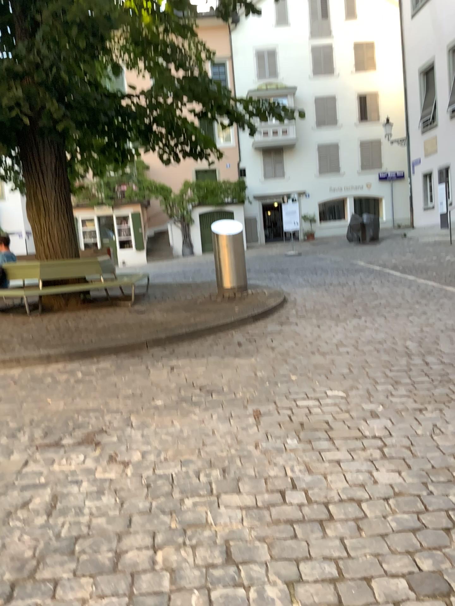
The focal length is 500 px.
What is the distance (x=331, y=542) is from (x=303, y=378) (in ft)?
6.12

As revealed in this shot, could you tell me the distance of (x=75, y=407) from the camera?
341cm

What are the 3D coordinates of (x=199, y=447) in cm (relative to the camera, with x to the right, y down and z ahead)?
(-15, 83, 278)

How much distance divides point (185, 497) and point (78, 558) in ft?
1.79

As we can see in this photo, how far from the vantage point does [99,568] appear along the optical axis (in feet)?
6.15

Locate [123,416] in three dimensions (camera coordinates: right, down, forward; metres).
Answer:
(-0.66, 0.77, 3.23)

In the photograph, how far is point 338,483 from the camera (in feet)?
7.83

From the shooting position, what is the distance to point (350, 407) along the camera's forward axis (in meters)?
3.26

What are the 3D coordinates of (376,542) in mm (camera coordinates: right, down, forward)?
(589, 963, 1977)

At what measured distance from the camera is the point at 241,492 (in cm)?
234

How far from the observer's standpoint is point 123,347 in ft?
15.5

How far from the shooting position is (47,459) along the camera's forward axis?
271cm

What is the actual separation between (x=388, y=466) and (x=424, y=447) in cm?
32

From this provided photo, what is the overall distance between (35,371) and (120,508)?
7.47 ft

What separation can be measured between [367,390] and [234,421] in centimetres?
104

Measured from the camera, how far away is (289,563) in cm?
188

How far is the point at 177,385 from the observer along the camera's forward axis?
3.76 m
